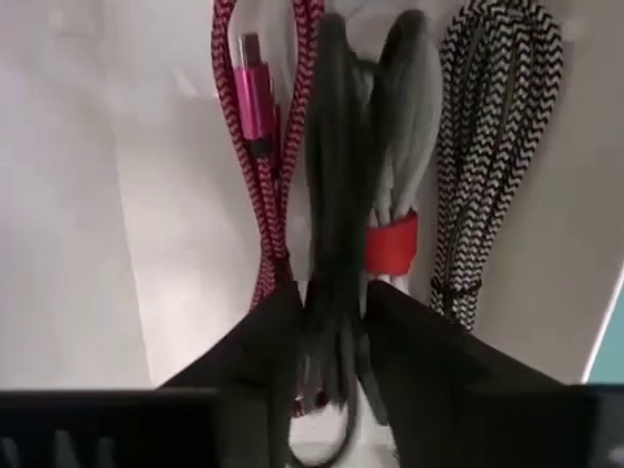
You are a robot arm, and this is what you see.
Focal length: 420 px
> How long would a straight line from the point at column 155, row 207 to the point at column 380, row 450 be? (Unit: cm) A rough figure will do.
13
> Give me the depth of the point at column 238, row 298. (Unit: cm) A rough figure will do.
16
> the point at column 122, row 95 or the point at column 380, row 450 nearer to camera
point at column 122, row 95
